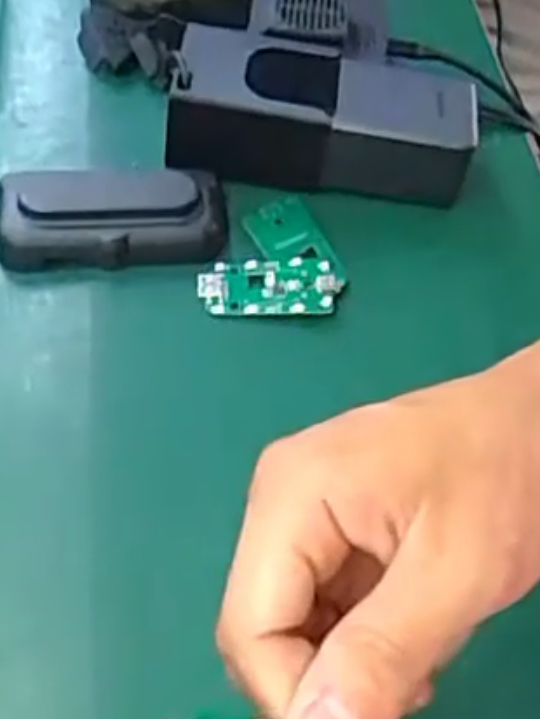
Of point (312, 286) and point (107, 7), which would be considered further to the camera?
point (107, 7)

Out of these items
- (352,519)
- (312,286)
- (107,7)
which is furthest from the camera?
(107,7)

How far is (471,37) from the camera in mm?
787

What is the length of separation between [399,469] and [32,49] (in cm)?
41.1

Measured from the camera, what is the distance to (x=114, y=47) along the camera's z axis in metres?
0.551

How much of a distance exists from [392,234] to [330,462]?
273 millimetres

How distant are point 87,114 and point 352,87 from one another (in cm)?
15.3

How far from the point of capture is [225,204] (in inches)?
19.81

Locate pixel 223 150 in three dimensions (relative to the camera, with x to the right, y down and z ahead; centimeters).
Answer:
(-2.4, -10.8, 50.1)

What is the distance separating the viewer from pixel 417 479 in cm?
25.0

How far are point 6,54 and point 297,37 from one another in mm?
173

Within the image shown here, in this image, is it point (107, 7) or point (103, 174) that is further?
point (107, 7)

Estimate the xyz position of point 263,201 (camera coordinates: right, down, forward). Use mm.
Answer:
(-3, -83, 508)

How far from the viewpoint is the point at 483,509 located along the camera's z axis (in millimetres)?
246

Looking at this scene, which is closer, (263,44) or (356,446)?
(356,446)

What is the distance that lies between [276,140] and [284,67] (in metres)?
0.039

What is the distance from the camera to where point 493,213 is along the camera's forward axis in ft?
1.698

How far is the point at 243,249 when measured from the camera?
1.605ft

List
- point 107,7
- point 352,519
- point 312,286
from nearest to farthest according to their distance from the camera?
point 352,519 < point 312,286 < point 107,7

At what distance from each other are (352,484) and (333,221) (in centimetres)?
27.8

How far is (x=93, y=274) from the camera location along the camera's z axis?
47.9 cm

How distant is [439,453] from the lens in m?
0.253

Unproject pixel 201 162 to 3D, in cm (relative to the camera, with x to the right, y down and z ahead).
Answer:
(-3.6, -10.3, 51.2)
